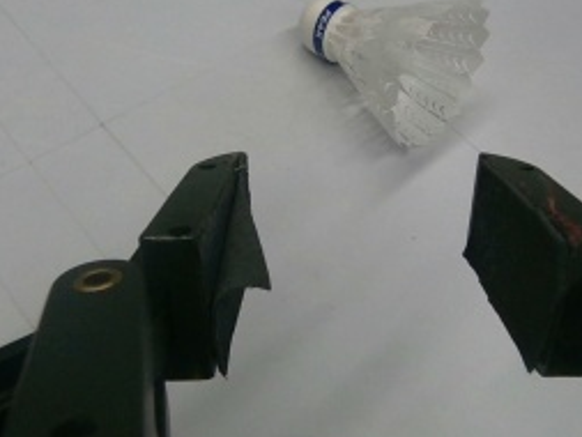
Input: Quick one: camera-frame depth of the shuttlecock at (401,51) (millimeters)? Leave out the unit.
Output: 179
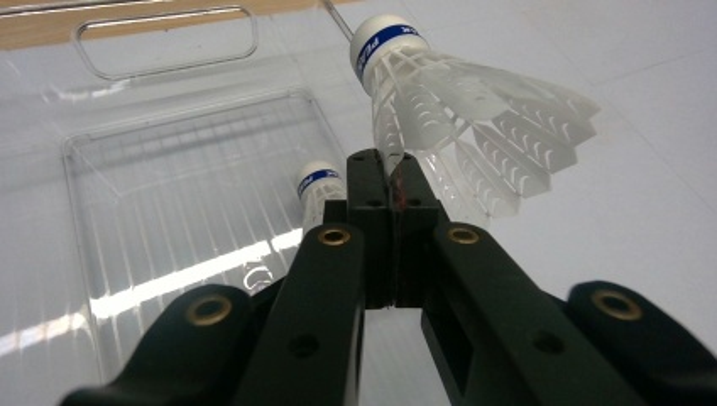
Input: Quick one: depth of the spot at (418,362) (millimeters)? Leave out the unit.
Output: 186
